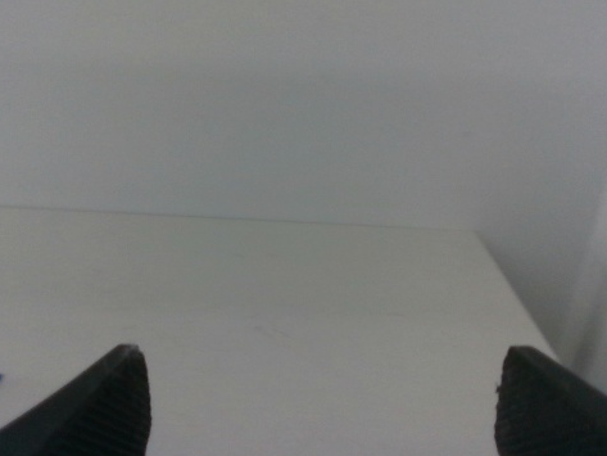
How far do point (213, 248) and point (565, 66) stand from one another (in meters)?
0.402

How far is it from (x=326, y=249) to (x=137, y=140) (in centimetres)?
23.1

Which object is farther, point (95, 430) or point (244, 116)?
point (244, 116)

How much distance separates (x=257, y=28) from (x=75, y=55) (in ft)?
0.604

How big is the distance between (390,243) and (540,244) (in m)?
0.188

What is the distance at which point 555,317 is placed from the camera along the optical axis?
0.721 metres

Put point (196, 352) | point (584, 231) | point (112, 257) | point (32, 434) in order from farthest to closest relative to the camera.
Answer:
point (584, 231)
point (112, 257)
point (196, 352)
point (32, 434)

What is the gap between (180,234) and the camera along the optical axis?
608 mm

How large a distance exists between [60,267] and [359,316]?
10.75 inches

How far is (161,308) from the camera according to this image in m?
0.473

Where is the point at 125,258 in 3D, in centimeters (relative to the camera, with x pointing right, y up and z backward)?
(-17.0, -2.9, -54.8)

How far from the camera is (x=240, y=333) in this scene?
1.469 ft

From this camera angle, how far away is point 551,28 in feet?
1.927

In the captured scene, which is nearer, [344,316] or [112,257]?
[344,316]

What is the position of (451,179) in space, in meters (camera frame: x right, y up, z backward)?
(0.162, 0.054, -0.642)

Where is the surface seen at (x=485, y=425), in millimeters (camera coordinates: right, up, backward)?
(116, -126, -374)

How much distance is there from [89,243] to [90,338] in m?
0.171

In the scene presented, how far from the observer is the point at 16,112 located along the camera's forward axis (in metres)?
0.596

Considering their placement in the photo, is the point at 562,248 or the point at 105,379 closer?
the point at 105,379

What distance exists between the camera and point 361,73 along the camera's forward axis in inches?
23.43

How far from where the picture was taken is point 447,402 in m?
0.391

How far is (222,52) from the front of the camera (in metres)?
0.582

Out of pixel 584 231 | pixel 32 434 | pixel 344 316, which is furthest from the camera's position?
pixel 584 231
